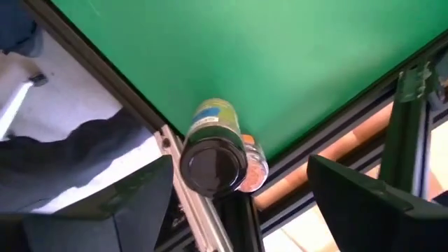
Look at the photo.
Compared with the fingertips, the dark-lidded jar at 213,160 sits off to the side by 1.7 centimetres left.
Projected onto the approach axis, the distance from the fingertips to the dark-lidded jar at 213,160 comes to 3.4 centimetres.
